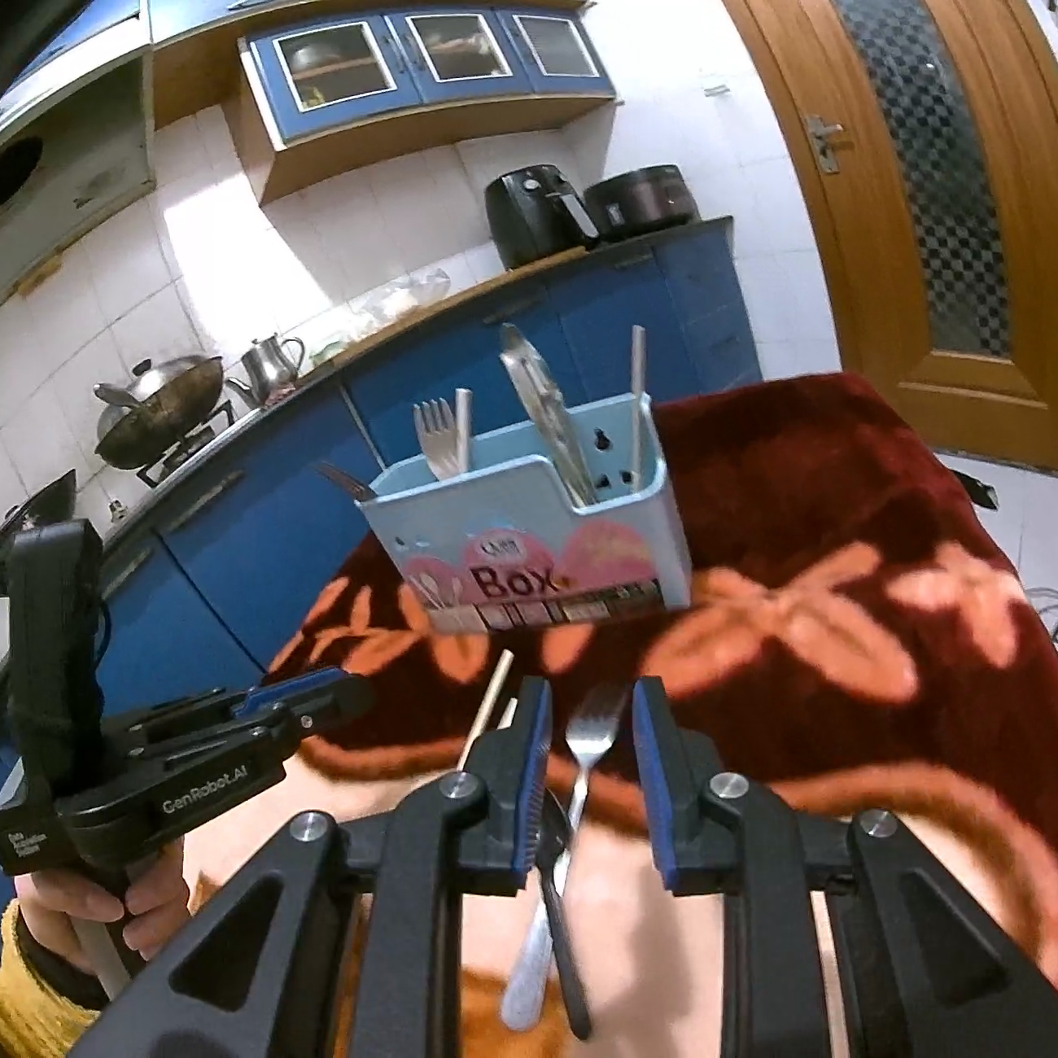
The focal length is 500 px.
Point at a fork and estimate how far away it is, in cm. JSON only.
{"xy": [593, 729], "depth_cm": 22.4}
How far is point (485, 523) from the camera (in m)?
0.272
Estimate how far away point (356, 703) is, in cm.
19.5
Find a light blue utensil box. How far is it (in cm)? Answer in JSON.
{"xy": [494, 548], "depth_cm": 28.2}
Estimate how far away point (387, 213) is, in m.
1.043
